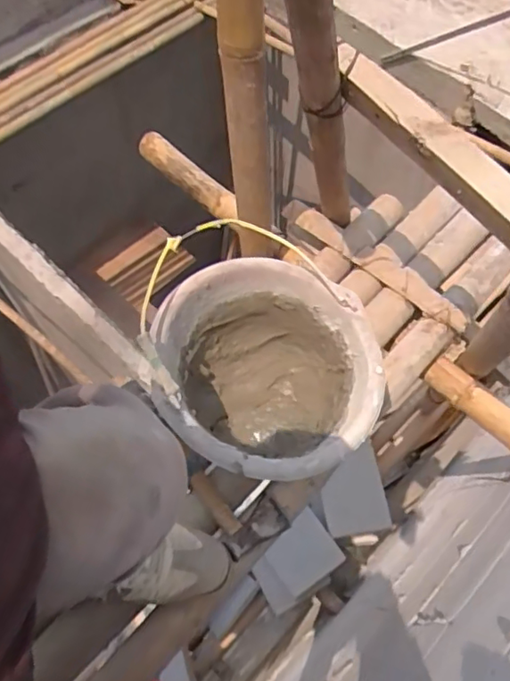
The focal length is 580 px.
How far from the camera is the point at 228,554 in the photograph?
0.764 meters

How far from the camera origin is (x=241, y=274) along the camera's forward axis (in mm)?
774

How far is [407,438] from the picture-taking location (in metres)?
2.037

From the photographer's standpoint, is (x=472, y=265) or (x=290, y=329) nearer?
(x=290, y=329)

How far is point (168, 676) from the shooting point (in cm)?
161.6

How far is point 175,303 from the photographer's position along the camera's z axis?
759 mm

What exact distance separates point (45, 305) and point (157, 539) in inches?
89.91

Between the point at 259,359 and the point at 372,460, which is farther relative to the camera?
the point at 372,460

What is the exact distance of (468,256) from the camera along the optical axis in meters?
1.033

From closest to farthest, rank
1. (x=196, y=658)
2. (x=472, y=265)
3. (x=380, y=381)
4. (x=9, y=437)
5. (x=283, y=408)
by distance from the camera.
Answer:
1. (x=9, y=437)
2. (x=380, y=381)
3. (x=283, y=408)
4. (x=472, y=265)
5. (x=196, y=658)

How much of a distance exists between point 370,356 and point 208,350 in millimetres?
254

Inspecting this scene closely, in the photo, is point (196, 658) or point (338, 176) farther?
point (196, 658)

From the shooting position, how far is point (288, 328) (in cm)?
83.8

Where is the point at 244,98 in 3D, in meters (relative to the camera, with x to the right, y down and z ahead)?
(-0.013, -0.311, 0.757)

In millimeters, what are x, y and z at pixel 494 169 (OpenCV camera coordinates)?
(262, -187, 637)

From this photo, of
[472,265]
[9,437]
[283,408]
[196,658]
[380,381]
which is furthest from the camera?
[196,658]

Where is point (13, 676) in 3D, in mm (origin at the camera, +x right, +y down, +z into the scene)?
(-113, 158, 273)

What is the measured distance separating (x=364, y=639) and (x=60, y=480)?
934 millimetres

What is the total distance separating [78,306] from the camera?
2.392 m

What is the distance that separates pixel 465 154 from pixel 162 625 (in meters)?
0.672

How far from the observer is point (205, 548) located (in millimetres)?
747

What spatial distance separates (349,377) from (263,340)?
0.157m

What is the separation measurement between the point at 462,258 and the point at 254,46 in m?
0.544
